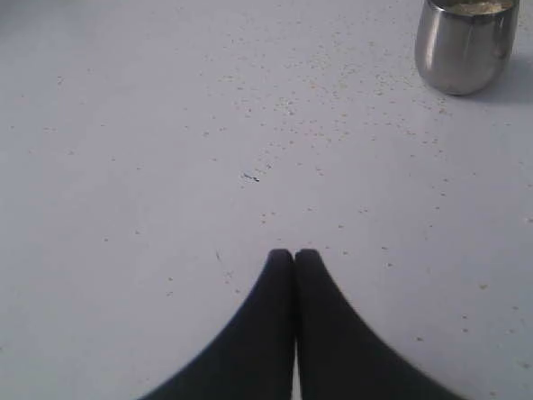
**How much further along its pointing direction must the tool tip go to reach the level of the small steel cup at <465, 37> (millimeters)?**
Something like 239 mm.

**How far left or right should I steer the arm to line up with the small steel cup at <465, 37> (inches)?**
That's 5.1 in right.

